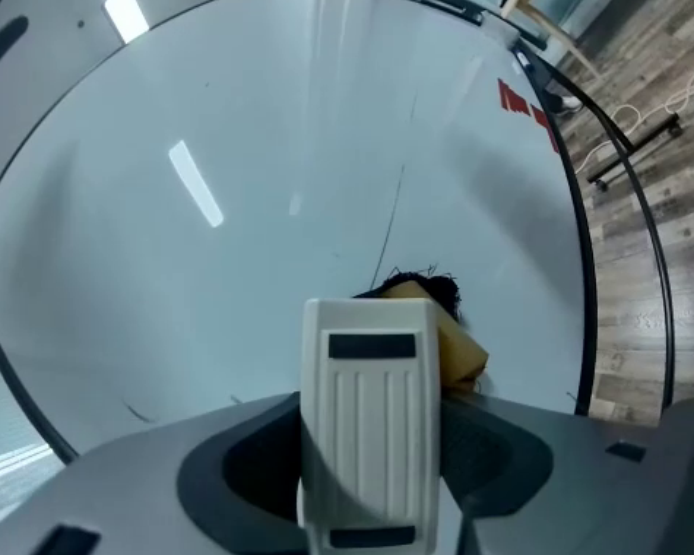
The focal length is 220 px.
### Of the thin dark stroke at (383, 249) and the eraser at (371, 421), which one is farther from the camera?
The thin dark stroke.

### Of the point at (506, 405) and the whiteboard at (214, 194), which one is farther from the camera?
The whiteboard at (214, 194).

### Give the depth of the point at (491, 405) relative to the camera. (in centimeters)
Approx. 5.7 cm.

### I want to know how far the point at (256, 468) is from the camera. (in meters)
Approx. 0.045 m.

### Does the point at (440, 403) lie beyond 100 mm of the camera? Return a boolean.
False

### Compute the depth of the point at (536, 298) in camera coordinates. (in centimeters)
Approx. 14.1 cm.

